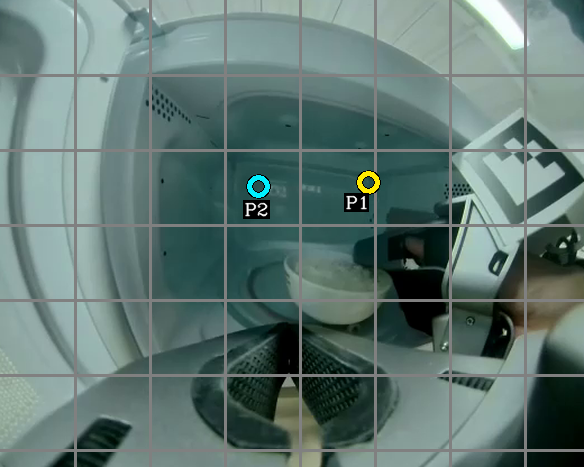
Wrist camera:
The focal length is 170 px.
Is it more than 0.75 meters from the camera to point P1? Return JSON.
{"value": false}

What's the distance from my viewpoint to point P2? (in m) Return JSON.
{"value_m": 0.330}

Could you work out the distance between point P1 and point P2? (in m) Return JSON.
{"value_m": 0.238}

